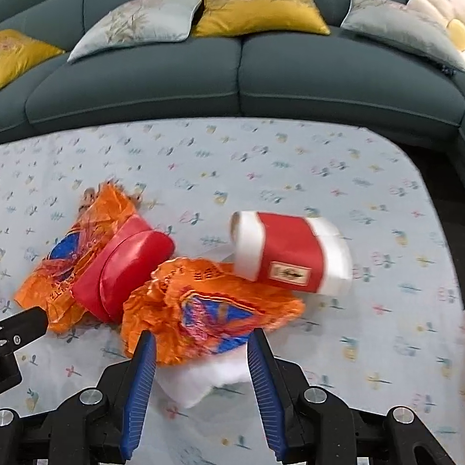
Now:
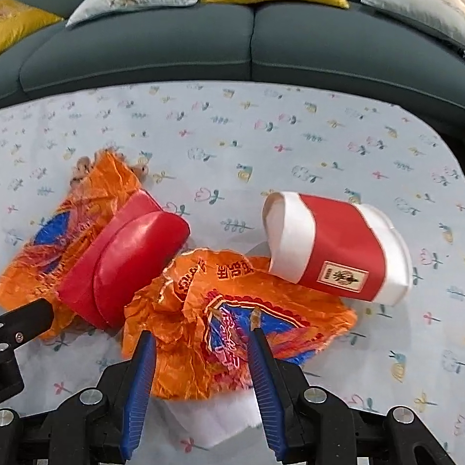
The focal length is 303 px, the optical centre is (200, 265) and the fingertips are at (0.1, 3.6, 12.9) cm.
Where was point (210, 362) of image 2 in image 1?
[183, 336]
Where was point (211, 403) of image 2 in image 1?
[186, 368]
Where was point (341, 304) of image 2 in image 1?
[292, 296]
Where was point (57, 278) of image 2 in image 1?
[71, 284]
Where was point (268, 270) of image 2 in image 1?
[233, 272]
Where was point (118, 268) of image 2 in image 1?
[118, 274]
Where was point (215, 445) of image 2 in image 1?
[192, 407]
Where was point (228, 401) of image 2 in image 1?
[198, 366]
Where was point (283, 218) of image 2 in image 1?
[239, 230]
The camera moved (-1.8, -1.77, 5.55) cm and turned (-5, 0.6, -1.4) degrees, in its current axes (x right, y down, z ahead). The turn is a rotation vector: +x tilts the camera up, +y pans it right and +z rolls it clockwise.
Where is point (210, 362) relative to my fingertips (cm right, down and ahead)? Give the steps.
Same point in image 1: (183, 336)
Lens distortion: small
Without the rotation = (183, 336) rotated by (5, -0.6, 1.4) degrees = (179, 308)
Parallax in y = 308 - 362 = -54 px
Pixels from centre = 308 - 265 = 43 px
Depth = (focal length × move down - pixels from centre × move ahead) / parallax = (303 × (-1.77) - 43 × 5.55) / (-54) = (-536.31 - 238.65) / (-54) = -774.96 / (-54) = 14.4 cm
Right of the camera ≈ 0.5 cm
Down from the camera ≈ 4.8 cm
From the fingertips = (right, down, depth) - fingertips = (0.5, 4.8, 14.4) - (0.1, 3.6, 12.9) = (0.4, 1.2, 1.5) cm
Between the fingers? maybe
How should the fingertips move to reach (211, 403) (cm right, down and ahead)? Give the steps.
Same point in image 1: (186, 368)
Lens distortion: too large to triangulate
Estimated depth ≈ 13.9 cm
Right of the camera ≈ 0.5 cm
Down from the camera ≈ 6.8 cm
From the fingertips = (right, down, depth) - fingertips = (0.5, 6.8, 13.9) - (0.1, 3.6, 12.9) = (0.4, 3.2, 1.0) cm
Between the fingers? no
